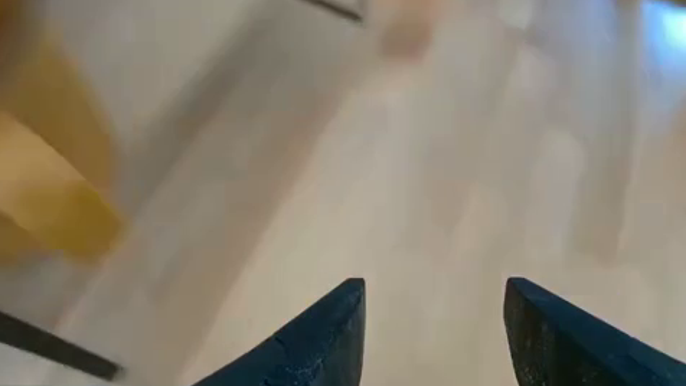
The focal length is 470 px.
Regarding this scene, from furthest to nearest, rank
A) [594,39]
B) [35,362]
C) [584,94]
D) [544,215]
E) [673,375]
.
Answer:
[594,39] → [584,94] → [544,215] → [35,362] → [673,375]

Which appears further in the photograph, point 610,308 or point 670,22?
point 670,22

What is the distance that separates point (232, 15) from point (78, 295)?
12.02 inches

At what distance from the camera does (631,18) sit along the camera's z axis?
54.5cm

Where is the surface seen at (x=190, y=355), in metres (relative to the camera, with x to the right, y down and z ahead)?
(-0.104, 0.113, 0.330)

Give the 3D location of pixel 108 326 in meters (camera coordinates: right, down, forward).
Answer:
(-0.162, 0.093, 0.337)

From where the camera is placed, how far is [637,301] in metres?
0.36

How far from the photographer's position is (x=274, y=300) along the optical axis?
352 millimetres

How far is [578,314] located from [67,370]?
34.3 cm

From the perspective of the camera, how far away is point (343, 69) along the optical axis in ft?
1.54

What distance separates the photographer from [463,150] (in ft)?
1.41

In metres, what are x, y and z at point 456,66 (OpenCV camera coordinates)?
(0.119, -0.131, 0.484)

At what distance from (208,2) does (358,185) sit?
26.1cm

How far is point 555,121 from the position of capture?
455 millimetres

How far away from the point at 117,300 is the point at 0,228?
18.2 centimetres

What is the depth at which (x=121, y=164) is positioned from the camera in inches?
15.84

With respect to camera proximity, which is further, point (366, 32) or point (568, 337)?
point (366, 32)

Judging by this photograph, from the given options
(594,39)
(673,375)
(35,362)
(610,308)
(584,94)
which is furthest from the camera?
(594,39)

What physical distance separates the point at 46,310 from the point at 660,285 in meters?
0.48

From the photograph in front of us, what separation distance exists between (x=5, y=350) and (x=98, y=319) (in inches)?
2.24

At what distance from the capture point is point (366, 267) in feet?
1.21

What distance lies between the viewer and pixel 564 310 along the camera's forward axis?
0.269 ft
